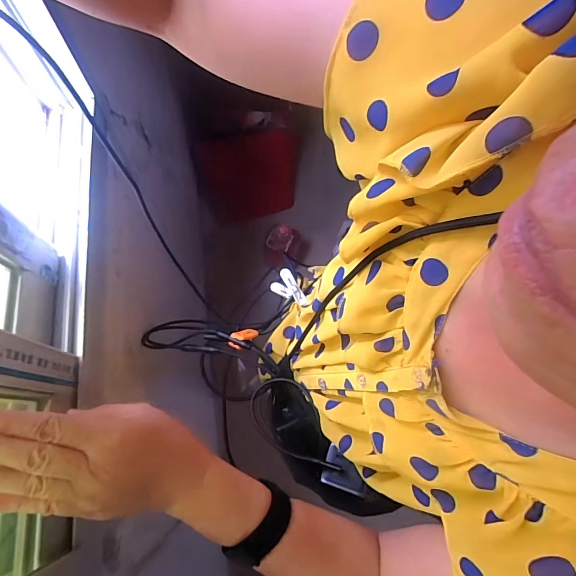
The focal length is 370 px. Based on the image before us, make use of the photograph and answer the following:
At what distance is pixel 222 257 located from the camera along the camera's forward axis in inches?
54.30

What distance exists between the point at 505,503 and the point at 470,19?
0.264 metres

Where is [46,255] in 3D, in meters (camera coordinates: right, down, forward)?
(-0.275, -0.037, 0.417)

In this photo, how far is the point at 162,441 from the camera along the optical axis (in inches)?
11.81

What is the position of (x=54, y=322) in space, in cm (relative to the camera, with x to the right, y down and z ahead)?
(-27.4, 4.1, 43.0)

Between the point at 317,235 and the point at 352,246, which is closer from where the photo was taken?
the point at 352,246

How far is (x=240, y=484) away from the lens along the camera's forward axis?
1.049 feet

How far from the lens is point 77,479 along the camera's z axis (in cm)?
26.2

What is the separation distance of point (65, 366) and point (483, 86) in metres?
0.402

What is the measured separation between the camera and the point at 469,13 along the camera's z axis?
17.5cm

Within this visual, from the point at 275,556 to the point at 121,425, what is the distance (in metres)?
0.167

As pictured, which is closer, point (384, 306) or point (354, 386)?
point (384, 306)

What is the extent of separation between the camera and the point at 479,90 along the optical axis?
0.567 ft

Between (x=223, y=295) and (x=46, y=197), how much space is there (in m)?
0.897

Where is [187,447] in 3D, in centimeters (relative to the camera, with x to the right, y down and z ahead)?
(-8.5, 13.5, 31.1)

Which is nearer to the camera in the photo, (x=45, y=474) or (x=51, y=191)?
(x=45, y=474)

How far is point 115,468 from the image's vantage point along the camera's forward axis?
0.899 feet

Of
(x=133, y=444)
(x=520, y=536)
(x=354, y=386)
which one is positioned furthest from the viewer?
(x=354, y=386)

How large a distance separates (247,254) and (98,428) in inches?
44.42

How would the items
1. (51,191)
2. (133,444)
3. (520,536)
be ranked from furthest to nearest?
1. (51,191)
2. (133,444)
3. (520,536)

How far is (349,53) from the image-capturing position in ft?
0.691

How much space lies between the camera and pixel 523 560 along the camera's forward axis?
19.7 centimetres
